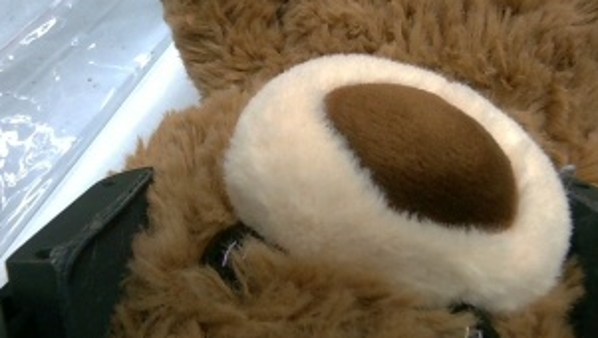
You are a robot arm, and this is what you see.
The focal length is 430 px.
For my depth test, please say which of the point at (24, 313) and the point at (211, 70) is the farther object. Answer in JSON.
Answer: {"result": "point at (211, 70)"}
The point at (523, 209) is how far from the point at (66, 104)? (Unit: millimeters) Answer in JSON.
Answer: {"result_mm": 246}
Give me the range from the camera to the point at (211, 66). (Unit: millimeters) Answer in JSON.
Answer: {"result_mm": 159}
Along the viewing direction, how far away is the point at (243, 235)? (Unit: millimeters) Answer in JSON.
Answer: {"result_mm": 80}
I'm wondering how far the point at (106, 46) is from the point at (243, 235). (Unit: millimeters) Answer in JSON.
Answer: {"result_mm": 242}
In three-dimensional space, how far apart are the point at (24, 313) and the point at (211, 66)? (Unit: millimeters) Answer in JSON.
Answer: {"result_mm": 113}
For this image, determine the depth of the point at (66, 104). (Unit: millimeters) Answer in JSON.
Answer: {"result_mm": 245}
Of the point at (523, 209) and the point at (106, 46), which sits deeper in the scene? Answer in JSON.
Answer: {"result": "point at (106, 46)"}
